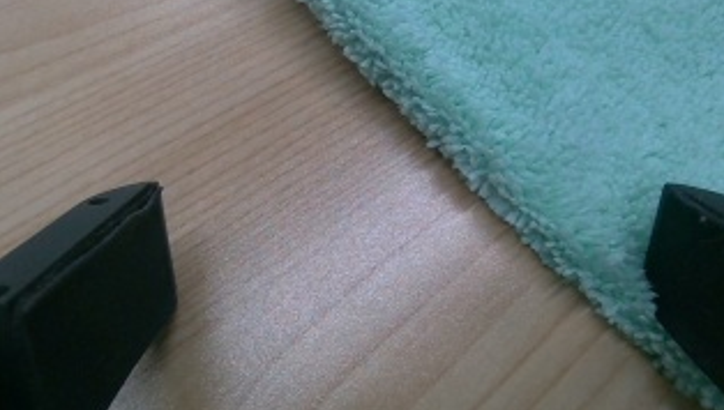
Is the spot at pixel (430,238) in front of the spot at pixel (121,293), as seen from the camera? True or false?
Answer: false
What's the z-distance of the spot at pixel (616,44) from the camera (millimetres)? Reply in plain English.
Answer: The range from the camera to the spot at pixel (616,44) is 107 mm.
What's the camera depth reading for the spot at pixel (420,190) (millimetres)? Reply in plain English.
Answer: The z-distance from the camera to the spot at pixel (420,190) is 106 mm.
